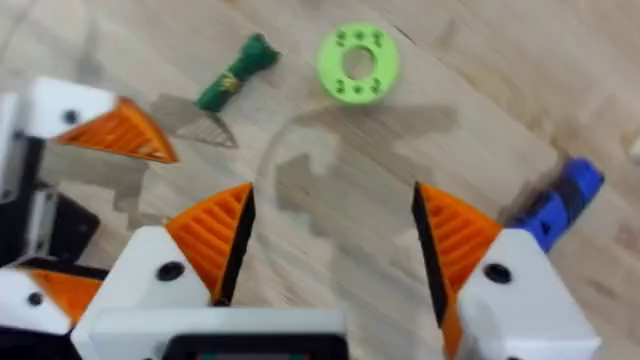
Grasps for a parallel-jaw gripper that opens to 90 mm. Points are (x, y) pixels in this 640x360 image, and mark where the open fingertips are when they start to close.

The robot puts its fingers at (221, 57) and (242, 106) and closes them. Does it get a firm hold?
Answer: Yes

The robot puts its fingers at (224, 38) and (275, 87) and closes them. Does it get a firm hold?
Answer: Yes

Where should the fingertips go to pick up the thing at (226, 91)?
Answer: [[225, 61], [251, 91]]

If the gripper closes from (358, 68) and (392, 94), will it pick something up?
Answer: Yes

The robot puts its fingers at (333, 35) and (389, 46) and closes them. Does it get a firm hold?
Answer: No

